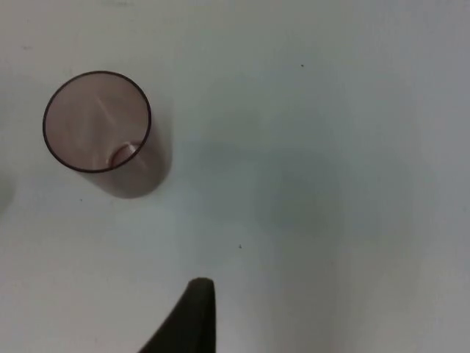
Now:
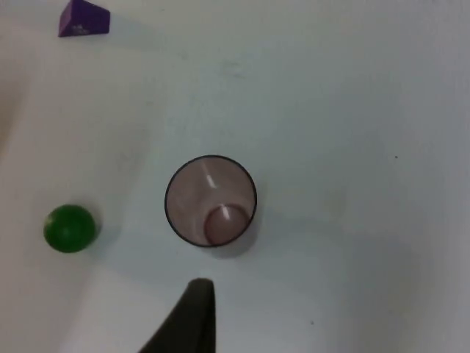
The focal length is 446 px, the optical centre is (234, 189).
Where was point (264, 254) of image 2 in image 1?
[180, 187]
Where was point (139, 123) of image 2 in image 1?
[19, 69]
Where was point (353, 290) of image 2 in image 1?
[277, 207]
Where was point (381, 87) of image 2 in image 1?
out of view
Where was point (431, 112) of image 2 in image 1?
[331, 16]
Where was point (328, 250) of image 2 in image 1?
[247, 171]
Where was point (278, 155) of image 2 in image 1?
[181, 81]
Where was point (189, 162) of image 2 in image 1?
[67, 82]
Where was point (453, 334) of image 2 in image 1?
[381, 231]
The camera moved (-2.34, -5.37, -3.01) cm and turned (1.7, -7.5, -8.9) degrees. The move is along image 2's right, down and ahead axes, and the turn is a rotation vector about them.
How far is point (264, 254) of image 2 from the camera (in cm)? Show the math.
Same point in image 1: (180, 187)
Lens distortion: small
With the camera's turn undone = (180, 187) rotated by (-1.7, 7.5, 8.9) degrees = (238, 196)
Parallax in y = 196 − 254 = -58 px
Pixels from centre = 196 − 189 = 7 px
Depth = (focal length × move down − pixels from centre × move ahead) ÷ parallax = (446 × (-5.37) − 7 × (-3.01)) ÷ (-58) = (-2395.02 − (-21.07)) ÷ (-58) = -2373.95 ÷ (-58) = 40.9 cm
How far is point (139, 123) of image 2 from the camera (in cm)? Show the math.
Same point in image 1: (19, 69)
Lens distortion: small
With the camera's turn undone = (19, 69) rotated by (-1.7, 7.5, 8.9) degrees = (107, 63)
Parallax in y = 63 − 123 = -60 px
Pixels from centre = 63 − 189 = -126 px
Depth = (focal length × move down − pixels from centre × move ahead) ÷ parallax = (446 × (-5.37) − (-126) × (-3.01)) ÷ (-60) = (-2395.02 − 379.26) ÷ (-60) = -2774.28 ÷ (-60) = 46.2 cm
